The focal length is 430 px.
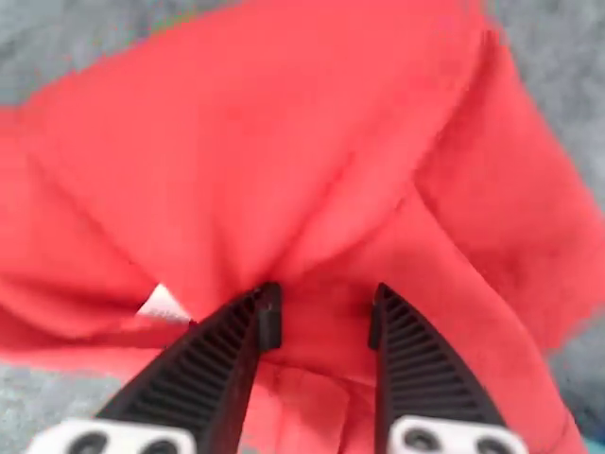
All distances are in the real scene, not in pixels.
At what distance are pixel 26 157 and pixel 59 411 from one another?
4.18 inches

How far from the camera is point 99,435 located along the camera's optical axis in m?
0.066

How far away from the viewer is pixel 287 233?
0.408ft

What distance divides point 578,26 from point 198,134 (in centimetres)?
12.1

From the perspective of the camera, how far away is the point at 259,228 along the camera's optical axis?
12.2cm

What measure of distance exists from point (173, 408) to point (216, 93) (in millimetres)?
79

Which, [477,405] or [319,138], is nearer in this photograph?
[477,405]

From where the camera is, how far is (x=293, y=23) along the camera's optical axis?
0.384 feet

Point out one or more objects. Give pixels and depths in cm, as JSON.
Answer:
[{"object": "small white label", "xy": [163, 305], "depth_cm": 12.7}]

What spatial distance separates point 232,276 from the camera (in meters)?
0.126

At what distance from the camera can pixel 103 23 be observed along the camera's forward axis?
0.122 metres

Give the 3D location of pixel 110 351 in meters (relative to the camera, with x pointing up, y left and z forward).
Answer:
(-0.036, 0.059, 0.125)

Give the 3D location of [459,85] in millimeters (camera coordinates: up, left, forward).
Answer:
(41, -43, 124)

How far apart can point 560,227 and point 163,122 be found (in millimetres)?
122

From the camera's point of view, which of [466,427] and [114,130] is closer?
[466,427]

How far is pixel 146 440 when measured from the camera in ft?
0.214

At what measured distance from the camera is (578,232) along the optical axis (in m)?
0.133
